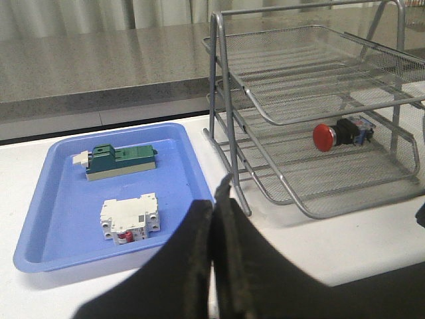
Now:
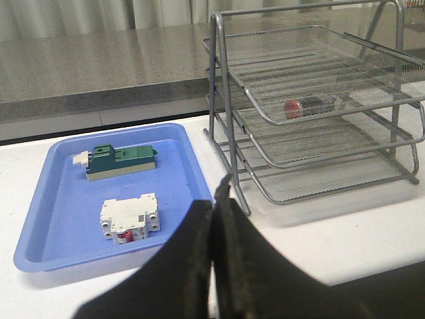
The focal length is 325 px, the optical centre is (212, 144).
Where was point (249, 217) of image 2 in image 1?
[249, 217]
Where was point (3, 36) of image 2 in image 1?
[3, 35]
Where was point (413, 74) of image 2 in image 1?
[414, 73]
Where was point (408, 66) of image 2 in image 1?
[409, 65]
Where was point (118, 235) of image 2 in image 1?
[118, 235]
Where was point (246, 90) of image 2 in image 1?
[246, 90]
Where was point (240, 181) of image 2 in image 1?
[241, 181]
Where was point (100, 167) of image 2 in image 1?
[100, 167]
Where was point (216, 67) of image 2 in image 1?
[217, 67]
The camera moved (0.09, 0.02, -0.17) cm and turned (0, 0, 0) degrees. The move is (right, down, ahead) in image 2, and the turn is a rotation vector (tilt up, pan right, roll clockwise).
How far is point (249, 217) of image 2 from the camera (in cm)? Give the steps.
Same point in image 1: (249, 217)
Lens distortion: small
Corrected for the turn = (249, 217) rotated by (0, 0, 0) degrees = (249, 217)
Parallax in x = 249 - 249 = 0 px, too small to triangulate
Depth: about 48.6 cm
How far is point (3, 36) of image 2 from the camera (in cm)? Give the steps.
Same point in image 1: (3, 35)
Lens distortion: small
Corrected for the turn = (3, 35) rotated by (0, 0, 0) degrees = (3, 35)
Parallax in y = 35 - 36 = -1 px, too small to triangulate
Depth: about 114.4 cm
